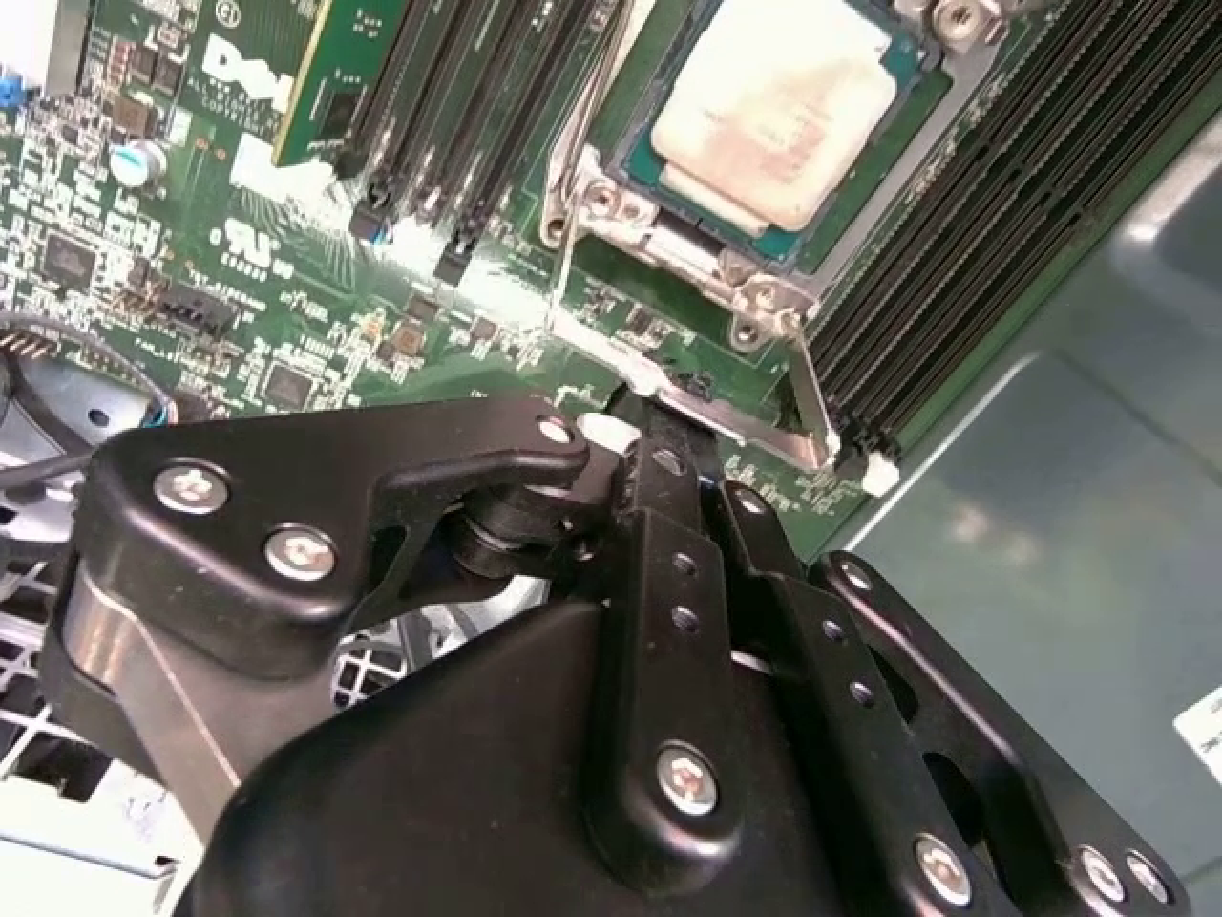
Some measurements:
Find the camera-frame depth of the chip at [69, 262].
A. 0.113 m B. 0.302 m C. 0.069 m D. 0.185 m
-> D
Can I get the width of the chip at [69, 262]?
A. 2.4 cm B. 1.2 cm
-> B
